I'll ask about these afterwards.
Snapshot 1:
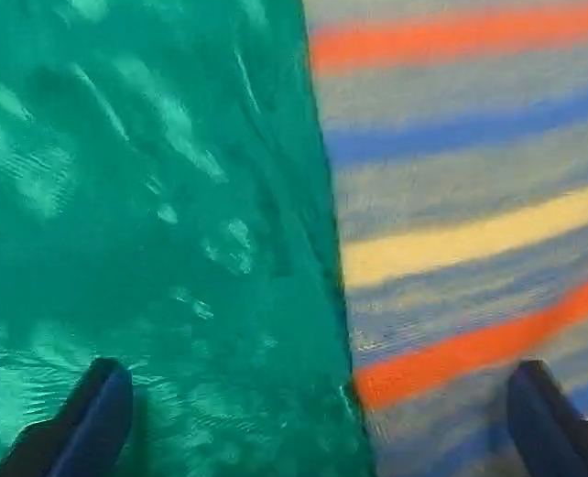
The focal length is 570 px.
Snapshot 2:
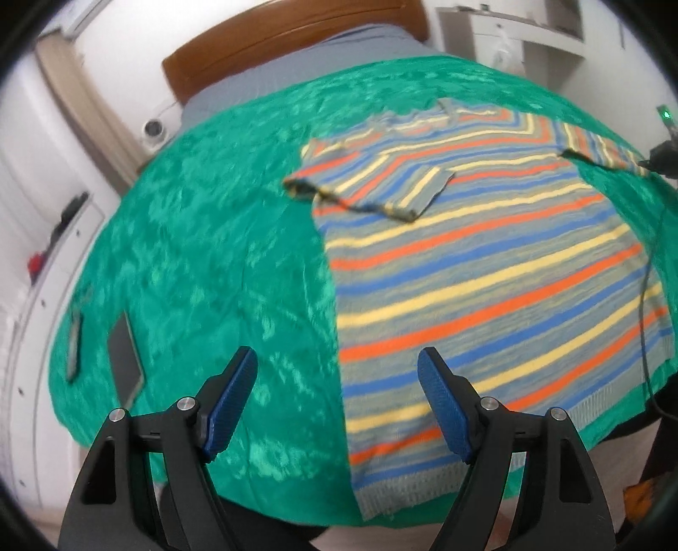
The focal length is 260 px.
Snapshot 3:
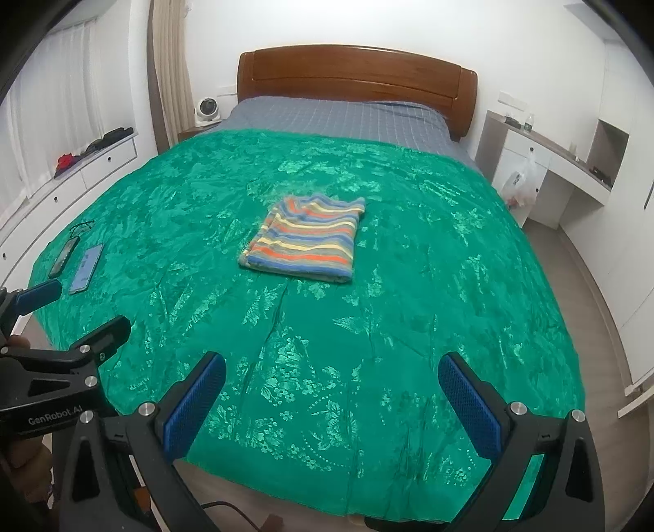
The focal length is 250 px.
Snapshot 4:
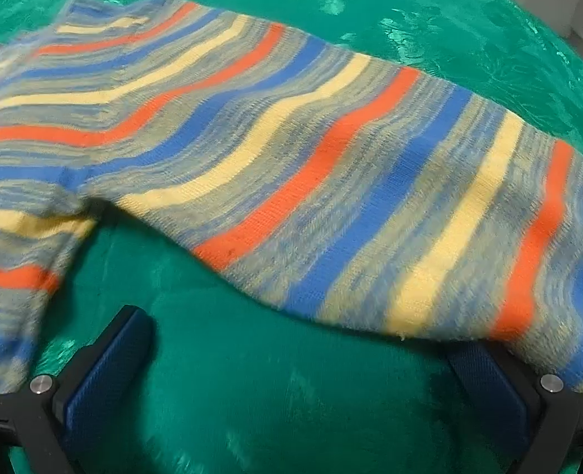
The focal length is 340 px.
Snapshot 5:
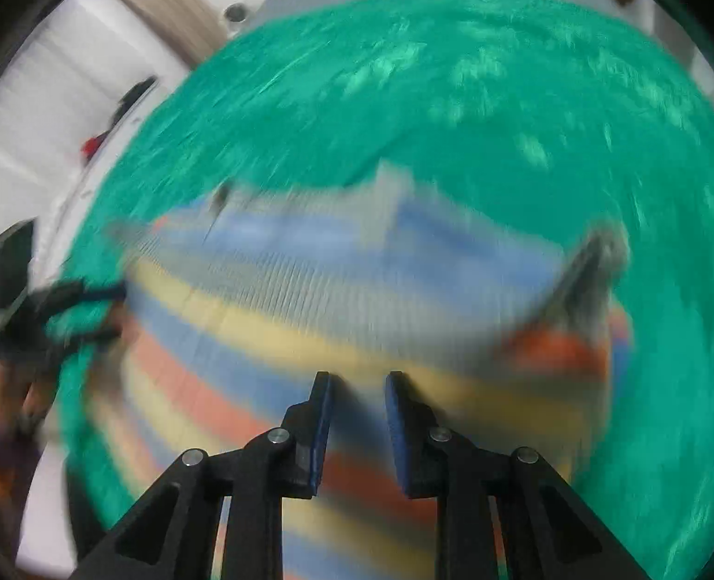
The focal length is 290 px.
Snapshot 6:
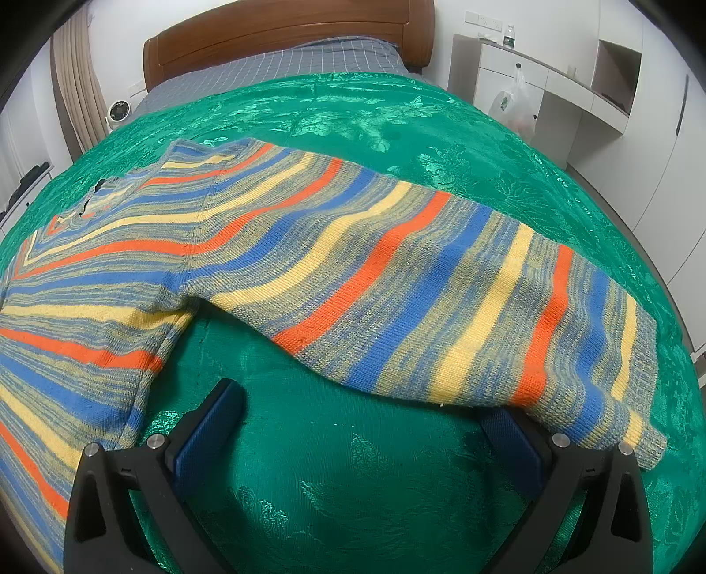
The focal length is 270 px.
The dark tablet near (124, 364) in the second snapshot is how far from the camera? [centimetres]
About 25.7 cm.
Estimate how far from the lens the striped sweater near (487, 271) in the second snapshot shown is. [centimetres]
About 19.8 cm.
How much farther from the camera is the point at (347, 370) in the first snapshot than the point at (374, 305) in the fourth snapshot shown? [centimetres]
3.7 cm.
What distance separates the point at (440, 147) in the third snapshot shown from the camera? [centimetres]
About 105.8 cm.
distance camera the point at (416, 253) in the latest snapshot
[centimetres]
About 10.4 cm.
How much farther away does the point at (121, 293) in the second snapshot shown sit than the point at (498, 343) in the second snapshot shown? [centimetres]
About 17.9 cm.
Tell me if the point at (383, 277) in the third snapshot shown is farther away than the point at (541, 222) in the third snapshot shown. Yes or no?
No.
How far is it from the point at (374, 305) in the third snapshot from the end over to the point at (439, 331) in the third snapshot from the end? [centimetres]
About 1.9 cm.
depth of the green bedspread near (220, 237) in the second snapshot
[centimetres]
About 32.6 cm.
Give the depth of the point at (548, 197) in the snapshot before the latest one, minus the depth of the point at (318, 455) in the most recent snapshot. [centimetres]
3.9 cm.
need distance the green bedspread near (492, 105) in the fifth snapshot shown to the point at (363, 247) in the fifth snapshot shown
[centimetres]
About 14.2 cm.
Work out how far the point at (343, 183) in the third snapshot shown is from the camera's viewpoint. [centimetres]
About 64.8 cm.
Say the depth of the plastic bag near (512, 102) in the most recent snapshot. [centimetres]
About 84.1 cm.
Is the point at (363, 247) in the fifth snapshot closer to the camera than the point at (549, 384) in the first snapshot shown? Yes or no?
No.
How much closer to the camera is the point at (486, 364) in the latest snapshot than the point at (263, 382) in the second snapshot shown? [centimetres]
12.2 cm.
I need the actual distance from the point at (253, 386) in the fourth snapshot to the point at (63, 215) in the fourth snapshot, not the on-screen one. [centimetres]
About 8.6 cm.
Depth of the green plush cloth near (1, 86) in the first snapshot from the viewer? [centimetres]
About 14.2 cm.
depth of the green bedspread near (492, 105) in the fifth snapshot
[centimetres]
About 15.4 cm.
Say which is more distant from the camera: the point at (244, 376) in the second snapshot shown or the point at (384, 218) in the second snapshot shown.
The point at (384, 218) in the second snapshot shown.
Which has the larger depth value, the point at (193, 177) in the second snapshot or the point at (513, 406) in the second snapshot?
The point at (193, 177) in the second snapshot.
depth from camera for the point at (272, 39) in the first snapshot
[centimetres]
About 14.4 cm.
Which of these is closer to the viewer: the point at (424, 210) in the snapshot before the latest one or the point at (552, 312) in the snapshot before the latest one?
The point at (552, 312) in the snapshot before the latest one.
